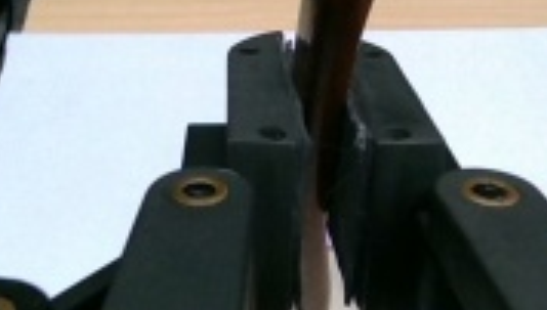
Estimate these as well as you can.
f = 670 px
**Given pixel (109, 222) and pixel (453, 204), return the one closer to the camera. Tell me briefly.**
pixel (453, 204)

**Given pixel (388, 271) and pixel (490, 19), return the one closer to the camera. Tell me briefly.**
pixel (388, 271)

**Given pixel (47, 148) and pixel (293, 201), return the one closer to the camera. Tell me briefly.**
pixel (293, 201)

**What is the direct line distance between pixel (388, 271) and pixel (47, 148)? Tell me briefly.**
I get 27.8 cm.

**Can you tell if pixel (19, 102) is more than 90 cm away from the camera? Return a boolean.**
False

